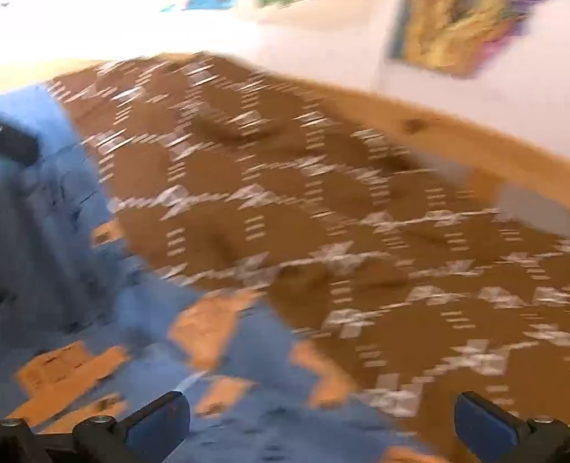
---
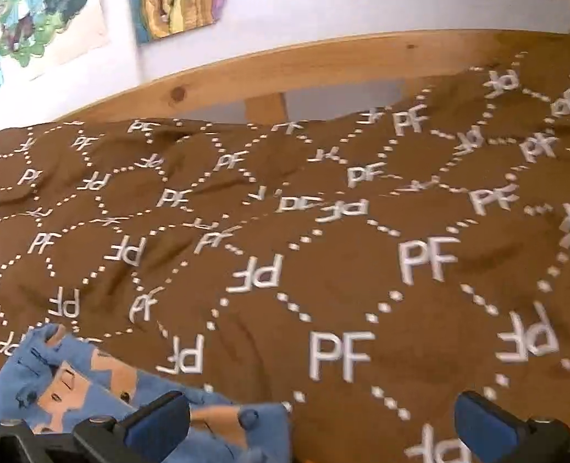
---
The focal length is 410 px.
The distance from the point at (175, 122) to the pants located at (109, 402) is 37.7 cm.
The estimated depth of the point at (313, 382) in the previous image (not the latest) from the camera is 23.4 cm.
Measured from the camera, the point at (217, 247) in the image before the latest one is 35.2 cm away.
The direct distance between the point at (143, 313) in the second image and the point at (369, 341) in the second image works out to 16.9 cm.
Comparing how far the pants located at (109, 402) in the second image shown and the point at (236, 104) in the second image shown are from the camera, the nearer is the pants located at (109, 402) in the second image shown.
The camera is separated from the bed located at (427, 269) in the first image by 37.7 cm.
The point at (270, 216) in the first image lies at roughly 36.9 cm from the camera.
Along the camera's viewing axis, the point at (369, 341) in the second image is 20.2 cm out.
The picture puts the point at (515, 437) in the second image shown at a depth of 7.5 cm.
